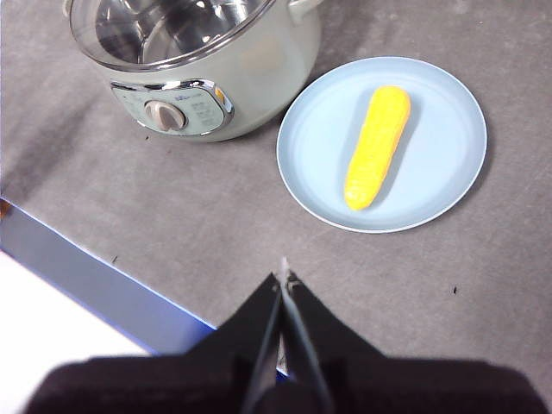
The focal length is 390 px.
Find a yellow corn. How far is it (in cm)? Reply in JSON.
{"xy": [388, 114], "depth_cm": 37.3}
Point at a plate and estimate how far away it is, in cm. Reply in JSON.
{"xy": [440, 154], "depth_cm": 38.3}
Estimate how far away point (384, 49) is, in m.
0.46
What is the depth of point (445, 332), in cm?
32.3
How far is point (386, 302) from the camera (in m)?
0.34
